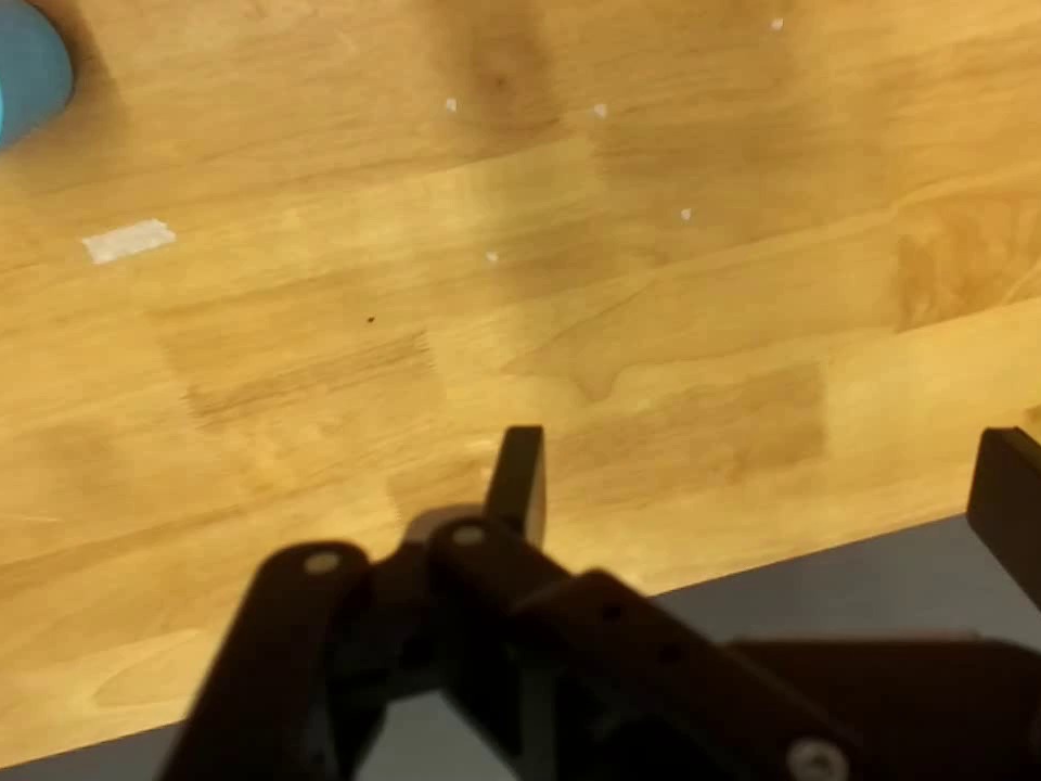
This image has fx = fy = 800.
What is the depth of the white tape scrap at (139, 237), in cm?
39.5
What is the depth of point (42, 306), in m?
0.40
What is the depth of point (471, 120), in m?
0.39
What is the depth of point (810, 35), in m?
0.40
